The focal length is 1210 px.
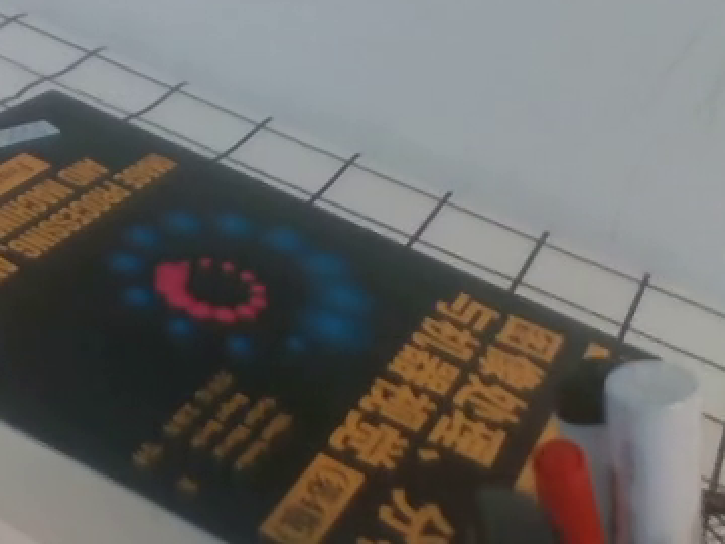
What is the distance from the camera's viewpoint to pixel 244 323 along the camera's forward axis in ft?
1.27

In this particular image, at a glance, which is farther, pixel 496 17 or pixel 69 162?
pixel 496 17

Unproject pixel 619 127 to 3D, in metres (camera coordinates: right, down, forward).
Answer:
(0.110, -0.062, 0.546)

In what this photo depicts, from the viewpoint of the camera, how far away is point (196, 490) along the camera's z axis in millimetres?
316

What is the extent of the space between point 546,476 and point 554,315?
0.782 ft

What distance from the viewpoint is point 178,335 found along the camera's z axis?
373 millimetres

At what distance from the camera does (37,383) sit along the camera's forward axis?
336mm

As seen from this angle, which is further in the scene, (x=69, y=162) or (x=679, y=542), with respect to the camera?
(x=69, y=162)

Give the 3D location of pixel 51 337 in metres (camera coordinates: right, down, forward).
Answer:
(-0.093, 0.019, 0.356)

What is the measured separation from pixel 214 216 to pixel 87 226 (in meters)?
0.05

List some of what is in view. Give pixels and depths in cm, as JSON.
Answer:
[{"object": "white marker", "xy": [657, 490], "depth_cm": 20.5}]

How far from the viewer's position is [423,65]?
56.7cm

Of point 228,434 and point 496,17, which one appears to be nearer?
point 228,434

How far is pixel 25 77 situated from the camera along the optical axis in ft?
1.86

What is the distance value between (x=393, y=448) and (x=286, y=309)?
7.1 cm

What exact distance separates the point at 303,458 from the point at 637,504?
14.7cm

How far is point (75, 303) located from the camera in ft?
1.23

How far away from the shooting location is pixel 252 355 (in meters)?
0.37
